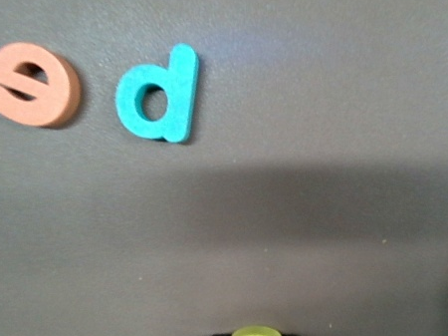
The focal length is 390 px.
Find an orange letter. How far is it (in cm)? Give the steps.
Pixel: (54, 101)
Endpoints: (16, 120), (50, 52)
Apparent size = √((50 - 16)² + (120 - 52)²) = 76 px
Physical size ≈ 2.5 cm
Depth = focal length × physical size / apparent size = 390 × 2.5 / 76 = 12.8 cm
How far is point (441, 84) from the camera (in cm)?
14.0
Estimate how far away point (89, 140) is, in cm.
13.6
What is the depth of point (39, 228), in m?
0.142
